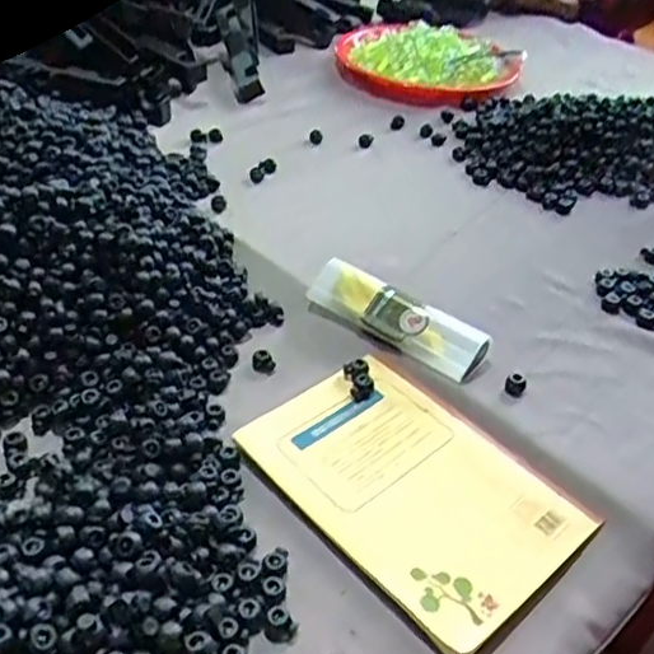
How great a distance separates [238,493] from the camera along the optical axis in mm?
487

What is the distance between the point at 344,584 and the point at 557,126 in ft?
2.048

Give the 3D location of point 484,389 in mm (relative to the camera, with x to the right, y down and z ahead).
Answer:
(119, 48, 567)

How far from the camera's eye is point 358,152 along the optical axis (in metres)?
0.891

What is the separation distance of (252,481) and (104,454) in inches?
3.94

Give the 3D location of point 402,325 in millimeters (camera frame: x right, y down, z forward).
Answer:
(60, -2, 592)

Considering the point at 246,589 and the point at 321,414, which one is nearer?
the point at 246,589

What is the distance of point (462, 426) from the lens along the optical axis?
1.751 feet

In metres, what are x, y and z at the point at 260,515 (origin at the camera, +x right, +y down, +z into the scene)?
(-0.044, 0.123, 0.485)

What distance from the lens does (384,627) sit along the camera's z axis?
16.87 inches

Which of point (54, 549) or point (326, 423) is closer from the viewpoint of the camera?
point (54, 549)

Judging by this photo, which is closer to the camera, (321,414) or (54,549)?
(54,549)

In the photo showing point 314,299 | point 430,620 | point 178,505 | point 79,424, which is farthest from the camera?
point 314,299

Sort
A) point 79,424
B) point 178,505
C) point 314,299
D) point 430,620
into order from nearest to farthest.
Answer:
point 430,620 → point 178,505 → point 79,424 → point 314,299

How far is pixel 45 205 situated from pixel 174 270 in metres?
0.115

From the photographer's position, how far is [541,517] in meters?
0.481

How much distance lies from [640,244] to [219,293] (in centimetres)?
42.3

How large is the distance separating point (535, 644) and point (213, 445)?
0.236m

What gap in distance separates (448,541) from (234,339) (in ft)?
0.801

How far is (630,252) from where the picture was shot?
72.6 centimetres

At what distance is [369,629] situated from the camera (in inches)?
16.75

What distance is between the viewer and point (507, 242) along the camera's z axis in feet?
2.438

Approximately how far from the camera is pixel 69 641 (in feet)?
1.256
